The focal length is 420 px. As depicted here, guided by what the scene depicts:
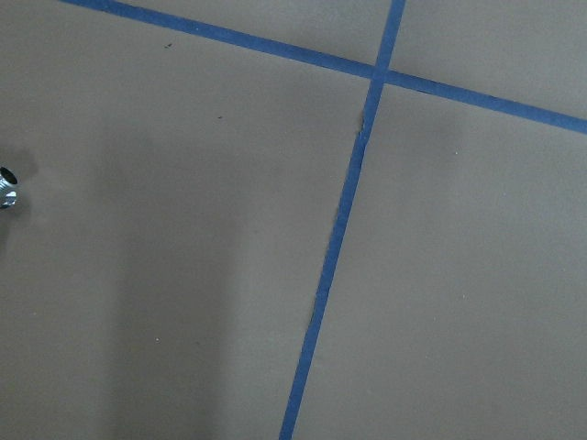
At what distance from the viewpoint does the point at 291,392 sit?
13.55 inches

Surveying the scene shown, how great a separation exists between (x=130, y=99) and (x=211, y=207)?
10.2 cm

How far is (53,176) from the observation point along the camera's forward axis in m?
0.327

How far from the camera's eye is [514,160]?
1.089 ft

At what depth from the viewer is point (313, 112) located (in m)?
0.327

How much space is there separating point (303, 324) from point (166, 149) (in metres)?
0.175

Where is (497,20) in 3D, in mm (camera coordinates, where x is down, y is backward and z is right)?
(-151, -323, 155)

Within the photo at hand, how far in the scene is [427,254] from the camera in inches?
13.26

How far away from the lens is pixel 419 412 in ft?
1.139

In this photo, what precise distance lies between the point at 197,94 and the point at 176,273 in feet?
0.459

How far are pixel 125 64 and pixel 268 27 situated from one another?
4.41 inches

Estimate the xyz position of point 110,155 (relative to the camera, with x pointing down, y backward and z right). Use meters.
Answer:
(-0.049, -0.327, -0.142)

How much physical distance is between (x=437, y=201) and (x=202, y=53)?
0.704 ft

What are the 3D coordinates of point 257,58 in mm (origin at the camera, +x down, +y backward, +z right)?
(-122, -323, -28)

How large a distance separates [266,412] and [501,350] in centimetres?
19.8

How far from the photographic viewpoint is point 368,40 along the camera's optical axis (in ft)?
1.059

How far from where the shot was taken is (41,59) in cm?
32.0

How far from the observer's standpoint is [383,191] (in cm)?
33.2
